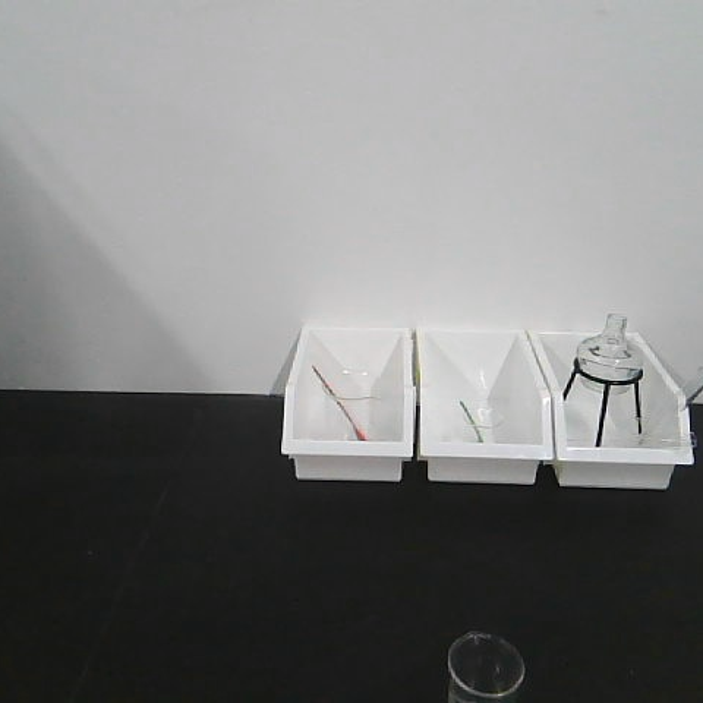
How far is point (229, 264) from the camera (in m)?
0.99
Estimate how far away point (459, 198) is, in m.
0.95
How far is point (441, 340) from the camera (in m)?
1.02
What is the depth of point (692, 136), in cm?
90.9
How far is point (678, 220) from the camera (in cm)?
95.6
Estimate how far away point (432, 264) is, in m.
0.99
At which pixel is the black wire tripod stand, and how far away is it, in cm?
(636, 380), 94.5 cm
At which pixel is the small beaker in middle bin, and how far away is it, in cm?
(476, 429), 96.7 cm
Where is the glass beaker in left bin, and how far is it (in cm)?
(350, 391), 104.3 cm
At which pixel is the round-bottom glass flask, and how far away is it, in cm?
(605, 361), 92.0 cm
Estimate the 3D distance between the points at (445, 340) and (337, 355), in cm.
15.6
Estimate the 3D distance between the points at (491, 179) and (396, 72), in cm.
18.1
